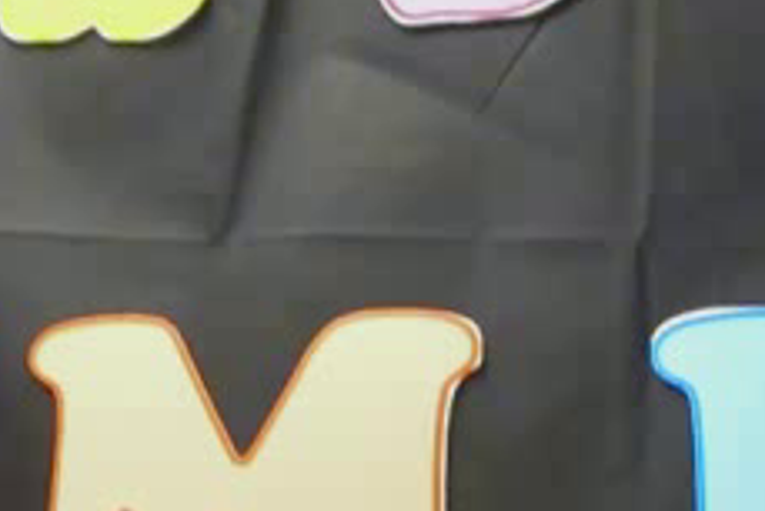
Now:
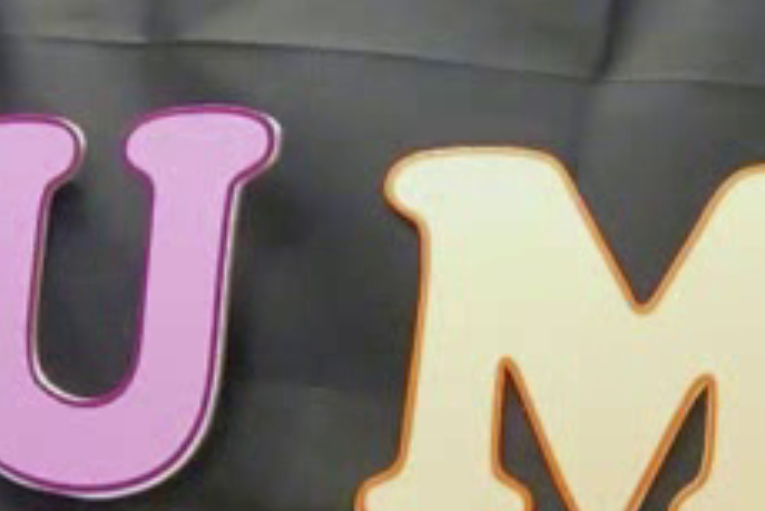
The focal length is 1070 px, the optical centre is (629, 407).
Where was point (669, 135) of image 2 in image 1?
[279, 290]
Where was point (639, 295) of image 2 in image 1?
[239, 447]
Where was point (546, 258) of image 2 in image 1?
[159, 417]
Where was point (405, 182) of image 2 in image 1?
[45, 352]
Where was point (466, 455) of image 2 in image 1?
out of view
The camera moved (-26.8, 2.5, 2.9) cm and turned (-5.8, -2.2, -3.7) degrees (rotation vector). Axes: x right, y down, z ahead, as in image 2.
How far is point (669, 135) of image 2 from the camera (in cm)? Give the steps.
Match in image 1: (279, 290)
Lens distortion: too large to triangulate
Estimated depth ≈ 75.7 cm
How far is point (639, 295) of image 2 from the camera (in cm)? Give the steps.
Match in image 1: (239, 447)
Lens distortion: too large to triangulate
Estimated depth ≈ 74.1 cm
